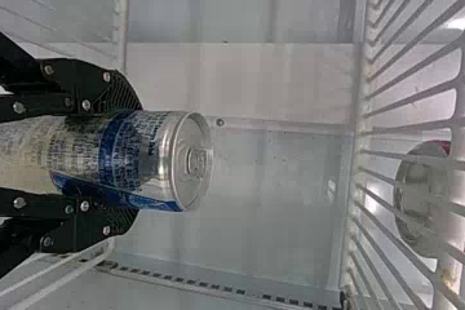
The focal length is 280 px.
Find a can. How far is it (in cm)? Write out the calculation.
Pixel: (129, 158)
Edges: (104, 115), (104, 198)
Span in the image = 198 - 115 = 83 px
True span ≈ 4.1 cm
Depth = focal length × true span / span in the image = 280 × 4.1 / 83 = 13.8 cm
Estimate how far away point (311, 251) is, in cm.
32.2
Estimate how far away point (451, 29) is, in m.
0.277
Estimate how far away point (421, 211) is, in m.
0.145
